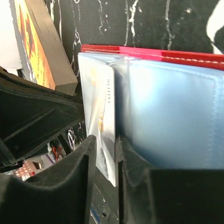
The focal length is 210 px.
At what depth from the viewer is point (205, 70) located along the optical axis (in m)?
0.081

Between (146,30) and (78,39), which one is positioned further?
(78,39)

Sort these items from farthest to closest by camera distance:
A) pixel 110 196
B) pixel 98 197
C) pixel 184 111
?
pixel 98 197
pixel 110 196
pixel 184 111

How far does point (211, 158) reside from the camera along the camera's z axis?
0.272 ft

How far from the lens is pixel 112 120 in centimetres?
13.5

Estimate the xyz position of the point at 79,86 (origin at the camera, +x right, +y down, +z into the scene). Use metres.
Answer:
(-0.034, -0.027, 0.225)

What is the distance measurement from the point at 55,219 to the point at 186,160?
0.199 feet

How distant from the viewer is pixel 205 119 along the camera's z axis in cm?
8.2

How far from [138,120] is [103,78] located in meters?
0.036

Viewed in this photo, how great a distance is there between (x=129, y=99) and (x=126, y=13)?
51 mm

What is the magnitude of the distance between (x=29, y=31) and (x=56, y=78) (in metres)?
0.106

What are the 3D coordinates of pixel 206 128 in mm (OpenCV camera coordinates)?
(37, 6, 82)

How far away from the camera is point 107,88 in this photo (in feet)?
0.433

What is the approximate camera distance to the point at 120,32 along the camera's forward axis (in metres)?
0.134

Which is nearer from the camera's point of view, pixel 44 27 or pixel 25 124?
pixel 25 124

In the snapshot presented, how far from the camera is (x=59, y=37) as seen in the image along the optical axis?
243 millimetres

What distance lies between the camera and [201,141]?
0.086 metres

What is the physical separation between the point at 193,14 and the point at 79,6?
11.9cm

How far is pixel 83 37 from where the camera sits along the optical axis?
0.606 ft

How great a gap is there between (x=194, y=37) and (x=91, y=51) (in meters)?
0.103

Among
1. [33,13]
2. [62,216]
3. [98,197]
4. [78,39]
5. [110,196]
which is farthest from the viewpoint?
[98,197]

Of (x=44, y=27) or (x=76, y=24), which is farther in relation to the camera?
(x=44, y=27)

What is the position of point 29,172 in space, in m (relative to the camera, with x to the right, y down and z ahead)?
(-0.284, 0.208, 0.735)
